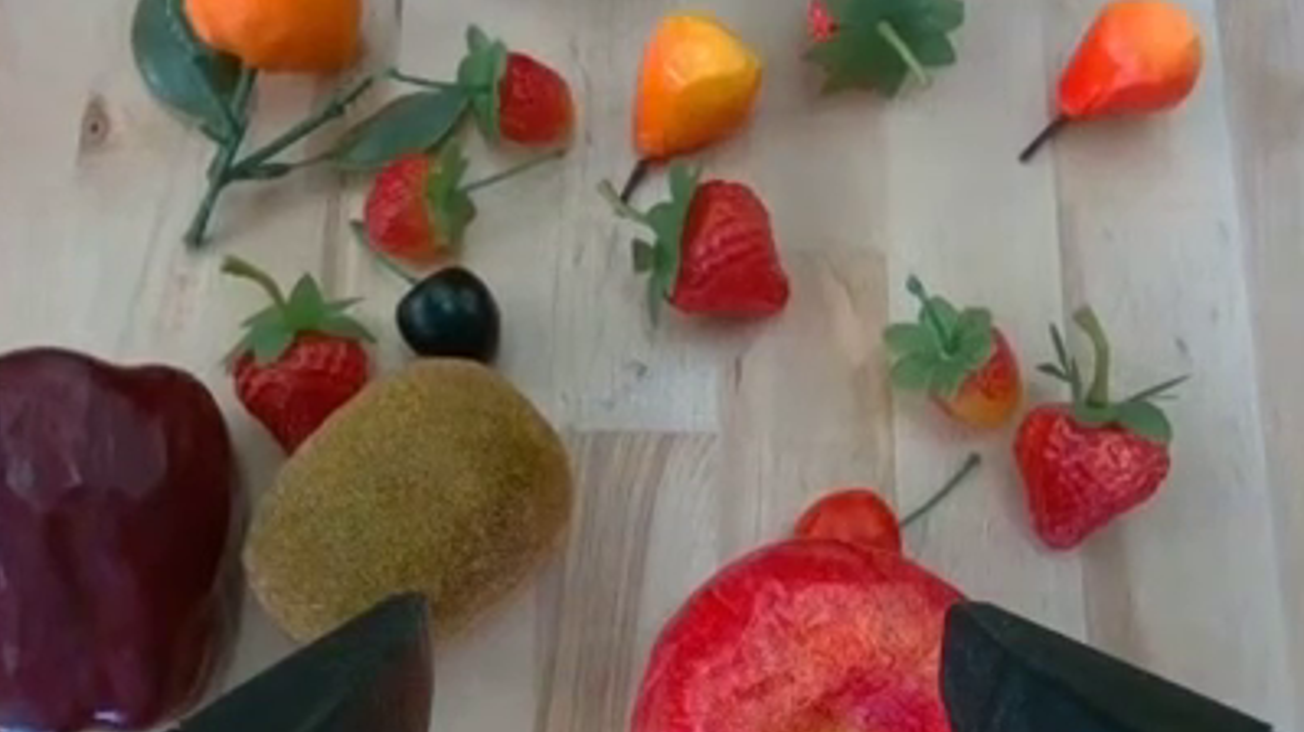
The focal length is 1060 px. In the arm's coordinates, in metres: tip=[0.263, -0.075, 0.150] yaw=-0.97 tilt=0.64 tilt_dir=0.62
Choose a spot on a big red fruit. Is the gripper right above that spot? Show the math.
Big red fruit: at (815, 727)
Going straight down, the gripper lands at: (657, 699)
Error right in the image ~ 0.026 m
Error up in the image ~ -0.006 m
Image right, in the arm's axes = (cos(yaw), sin(yaw)) = (cos(-0.97), sin(-0.97)) = (0.565, -0.825)
Image up, in the arm's axes = (-sin(yaw), cos(yaw)) = (0.825, 0.565)
Move = error right * image right + error up * image up = 0.026 * (0.565, -0.825) + (-0.006) * (0.825, 0.565) = (0.010, -0.025) m
Target = tip + move = (0.263, -0.075) + (0.010, -0.025) = (0.273, -0.100) m
Length of the move = sqrt(0.010**2 + (-0.025)**2) = 0.027 m
Lined up (within 0.02 m)? 0.027 >= 0.02, so no
